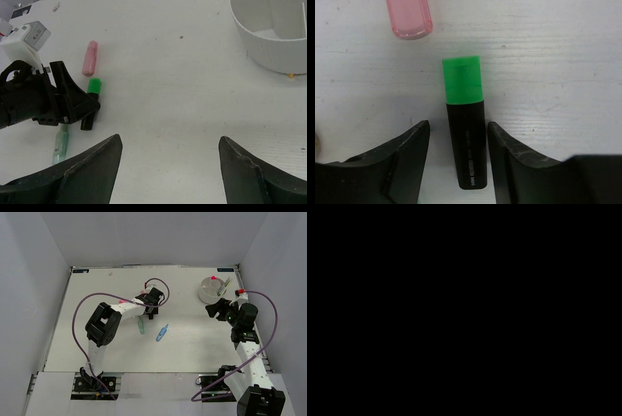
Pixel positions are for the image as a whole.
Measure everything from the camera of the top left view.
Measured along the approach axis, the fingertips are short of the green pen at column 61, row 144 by 154 mm.
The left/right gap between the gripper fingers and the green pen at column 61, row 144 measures 226 mm left.
